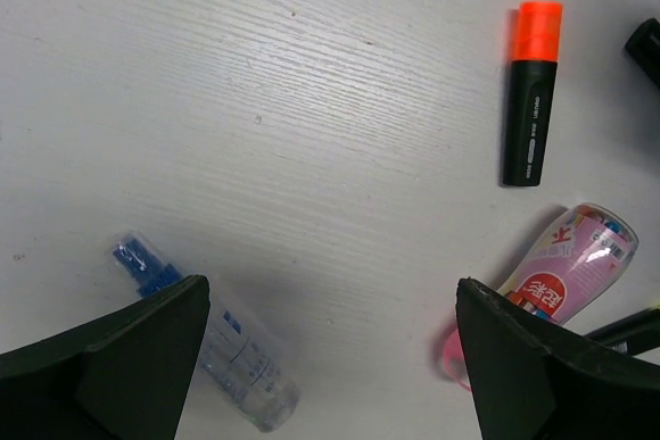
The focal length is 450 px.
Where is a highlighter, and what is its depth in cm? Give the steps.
Pixel: (533, 68)
Edges: (521, 185), (540, 1)
Size in the image = sqrt((540 - 521)^2 + (185 - 1)^2) = 185 px
True size ≈ 10.4 cm
Depth = focal length * true size / size in the image = 450 * 10.4 / 185 = 25.3 cm
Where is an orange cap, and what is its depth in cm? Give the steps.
Pixel: (541, 17)
Edges: (534, 59), (540, 1)
Size in the image = sqrt((540 - 534)^2 + (59 - 1)^2) = 58 px
True size ≈ 3.1 cm
Depth = focal length * true size / size in the image = 450 * 3.1 / 58 = 24.1 cm
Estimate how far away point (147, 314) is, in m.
0.107
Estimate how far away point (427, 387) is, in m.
0.296
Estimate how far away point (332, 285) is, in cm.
26.9
